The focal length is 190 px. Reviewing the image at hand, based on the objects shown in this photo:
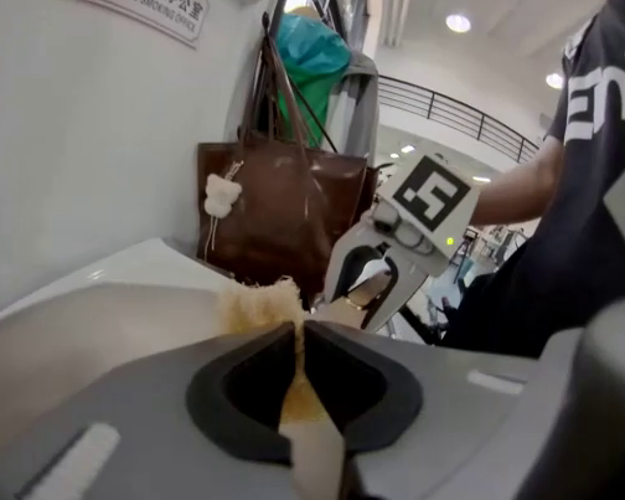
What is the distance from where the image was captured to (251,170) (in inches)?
13.27

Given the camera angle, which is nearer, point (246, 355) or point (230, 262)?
point (246, 355)

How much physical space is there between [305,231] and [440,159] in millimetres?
247

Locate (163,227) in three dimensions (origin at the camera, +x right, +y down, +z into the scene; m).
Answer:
(-0.295, -0.039, 0.302)

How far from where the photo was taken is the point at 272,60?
0.912ft

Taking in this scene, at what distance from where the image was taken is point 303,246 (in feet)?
1.165

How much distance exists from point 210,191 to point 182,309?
22.5 centimetres

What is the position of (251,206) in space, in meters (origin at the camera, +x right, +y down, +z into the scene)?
(-0.119, -0.084, 0.344)

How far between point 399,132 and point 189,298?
5.162 m

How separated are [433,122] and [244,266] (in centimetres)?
533.2

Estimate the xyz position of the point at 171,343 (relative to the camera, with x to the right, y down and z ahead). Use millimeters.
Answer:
(-132, 93, 143)

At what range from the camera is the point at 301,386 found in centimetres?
10.9

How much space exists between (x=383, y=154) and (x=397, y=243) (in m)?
5.170

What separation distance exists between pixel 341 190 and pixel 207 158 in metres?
0.281

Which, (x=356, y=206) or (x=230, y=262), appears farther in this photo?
(x=230, y=262)

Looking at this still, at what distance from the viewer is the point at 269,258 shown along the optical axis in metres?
0.370

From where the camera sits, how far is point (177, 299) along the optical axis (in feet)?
0.540

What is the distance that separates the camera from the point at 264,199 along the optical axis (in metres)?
0.339

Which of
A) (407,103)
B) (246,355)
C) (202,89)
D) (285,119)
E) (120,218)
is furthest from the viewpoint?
(407,103)

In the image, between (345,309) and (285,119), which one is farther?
(285,119)

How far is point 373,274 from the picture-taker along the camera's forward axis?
23.1cm

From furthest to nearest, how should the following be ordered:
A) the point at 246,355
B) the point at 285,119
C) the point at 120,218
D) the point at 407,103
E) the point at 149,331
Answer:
the point at 407,103 > the point at 285,119 > the point at 120,218 > the point at 149,331 > the point at 246,355

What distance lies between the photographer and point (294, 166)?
0.327m
